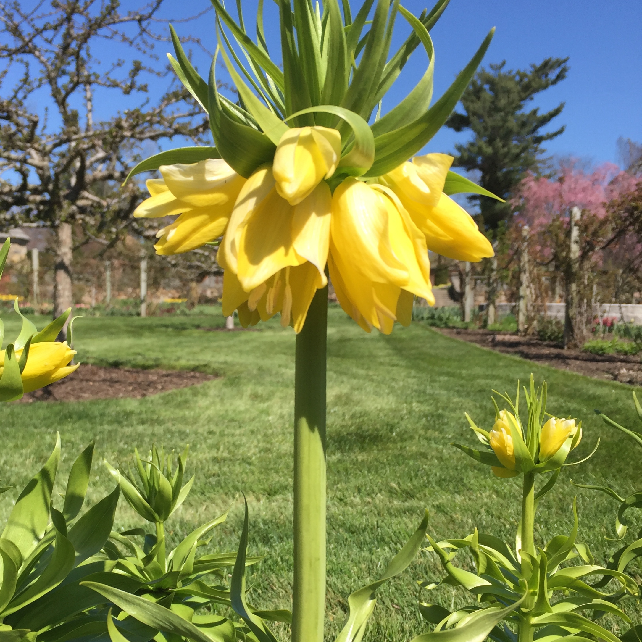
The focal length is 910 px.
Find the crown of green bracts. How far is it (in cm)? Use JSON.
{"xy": [321, 73], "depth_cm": 47.1}
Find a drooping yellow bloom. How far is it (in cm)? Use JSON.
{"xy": [317, 231], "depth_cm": 45.5}
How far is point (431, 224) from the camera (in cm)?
49.2
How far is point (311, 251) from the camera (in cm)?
44.4
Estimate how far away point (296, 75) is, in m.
0.462
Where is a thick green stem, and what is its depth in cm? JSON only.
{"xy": [310, 505], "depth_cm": 49.2}
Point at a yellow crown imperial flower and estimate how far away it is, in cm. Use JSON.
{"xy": [320, 162], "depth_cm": 45.3}
